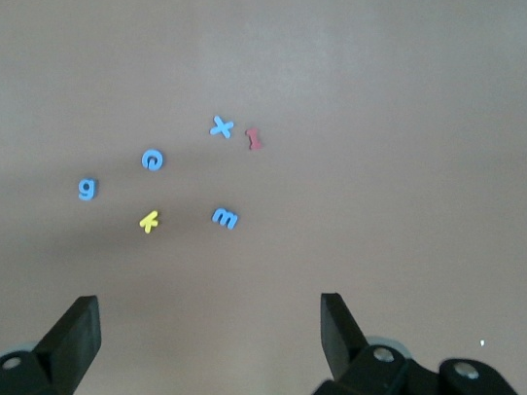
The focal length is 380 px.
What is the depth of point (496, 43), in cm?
57.3
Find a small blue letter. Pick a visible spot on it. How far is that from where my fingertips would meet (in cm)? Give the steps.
Where the fingertips would meet: pixel (210, 300), depth ~ 16.4 cm
Small blue letter: pixel (224, 217), depth ~ 59.5 cm
Forward = object depth - fingertip depth = 59.5 - 16.4 = 43.1 cm
Right of the fingertips ~ -0.8 cm
Down from the fingertips ~ 2.6 cm
Distance = sqrt(forward**2 + right**2 + down**2) = sqrt(43.1**2 + (-0.8)**2 + 2.6**2) = 43.2 cm
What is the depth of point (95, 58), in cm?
55.5
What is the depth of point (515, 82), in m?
0.584
